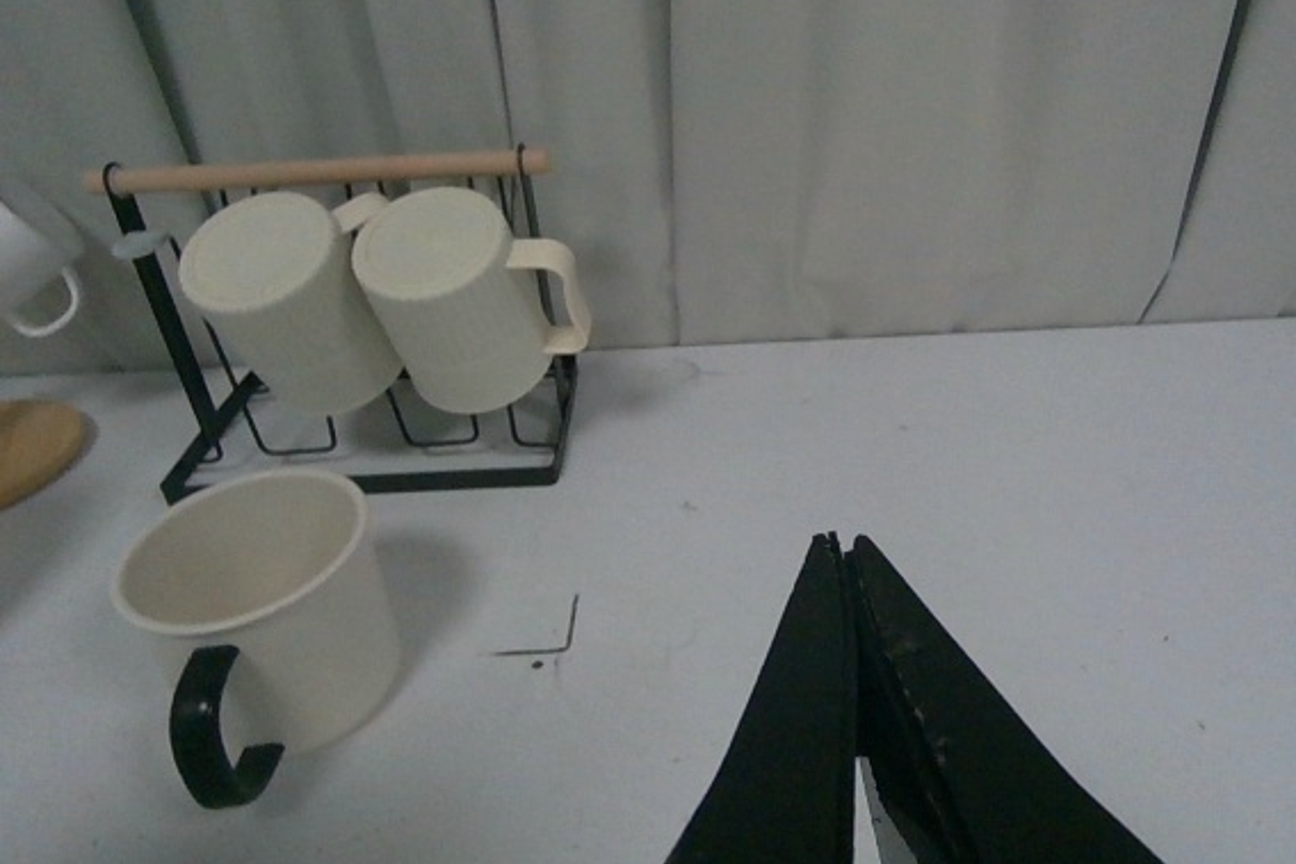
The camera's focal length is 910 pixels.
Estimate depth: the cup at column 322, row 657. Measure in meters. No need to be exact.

0.35 meters

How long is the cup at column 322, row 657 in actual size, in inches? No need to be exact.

5 inches

